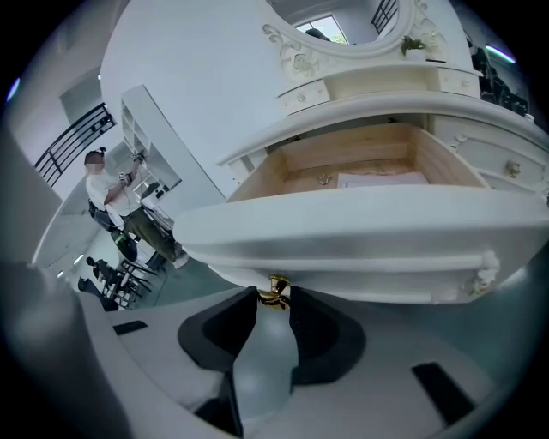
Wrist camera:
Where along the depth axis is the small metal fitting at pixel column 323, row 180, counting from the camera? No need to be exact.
Close to 25 centimetres.
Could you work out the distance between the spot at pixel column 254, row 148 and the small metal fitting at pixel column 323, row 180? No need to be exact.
It comes to 16 centimetres.
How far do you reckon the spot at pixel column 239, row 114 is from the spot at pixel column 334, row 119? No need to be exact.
Looks like 72 centimetres.
